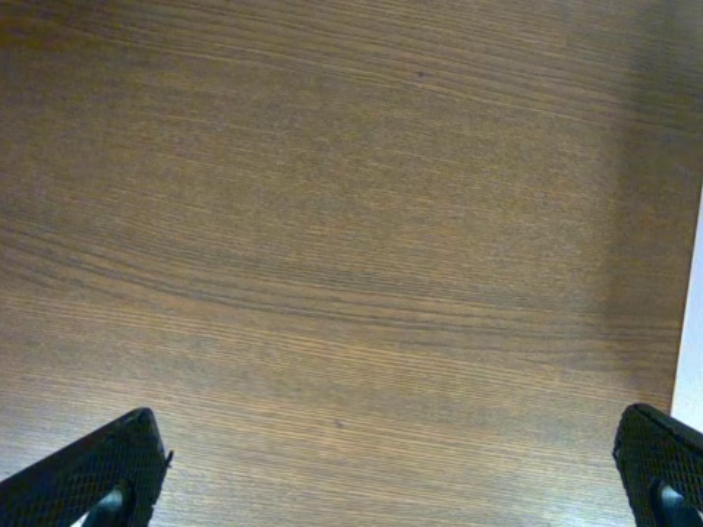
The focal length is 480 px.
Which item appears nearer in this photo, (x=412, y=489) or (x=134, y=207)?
(x=412, y=489)

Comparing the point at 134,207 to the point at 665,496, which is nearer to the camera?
the point at 665,496

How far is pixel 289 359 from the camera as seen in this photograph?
318mm

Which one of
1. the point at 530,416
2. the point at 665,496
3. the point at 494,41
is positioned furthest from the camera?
the point at 494,41

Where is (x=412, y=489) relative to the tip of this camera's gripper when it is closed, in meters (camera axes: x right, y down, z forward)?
(0.032, 0.114, 0.213)

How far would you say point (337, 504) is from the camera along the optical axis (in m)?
0.309

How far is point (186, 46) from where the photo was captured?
1.110 feet

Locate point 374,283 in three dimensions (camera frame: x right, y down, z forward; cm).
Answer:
(1.6, 1.3, 31.9)

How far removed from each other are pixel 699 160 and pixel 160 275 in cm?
38.0

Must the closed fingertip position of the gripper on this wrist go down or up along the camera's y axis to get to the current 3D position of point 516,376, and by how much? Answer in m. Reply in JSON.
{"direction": "down", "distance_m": 0.042}

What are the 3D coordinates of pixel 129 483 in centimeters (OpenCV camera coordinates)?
(-3.9, 3.9, 8.8)

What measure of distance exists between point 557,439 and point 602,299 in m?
0.100

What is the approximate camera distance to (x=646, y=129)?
31.6cm

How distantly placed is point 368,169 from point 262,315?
121 millimetres

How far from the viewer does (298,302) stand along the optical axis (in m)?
0.321

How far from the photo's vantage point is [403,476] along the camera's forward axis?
30.8 cm

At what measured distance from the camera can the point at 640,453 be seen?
0.083 m

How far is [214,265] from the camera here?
32.5 cm

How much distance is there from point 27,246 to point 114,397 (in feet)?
0.380

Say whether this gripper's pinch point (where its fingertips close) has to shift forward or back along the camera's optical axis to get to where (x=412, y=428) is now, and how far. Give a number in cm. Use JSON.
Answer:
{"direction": "forward", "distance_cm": 21.6}

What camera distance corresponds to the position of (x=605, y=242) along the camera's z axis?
0.312 meters

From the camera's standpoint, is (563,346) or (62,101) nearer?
(563,346)

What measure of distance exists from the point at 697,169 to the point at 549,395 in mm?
192

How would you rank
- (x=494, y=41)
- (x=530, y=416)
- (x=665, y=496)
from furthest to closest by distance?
(x=494, y=41), (x=530, y=416), (x=665, y=496)

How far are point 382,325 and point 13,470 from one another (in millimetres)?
253

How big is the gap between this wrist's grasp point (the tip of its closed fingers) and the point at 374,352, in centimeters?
22.2

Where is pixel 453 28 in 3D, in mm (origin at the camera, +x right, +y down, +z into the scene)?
(72, -166, 329)
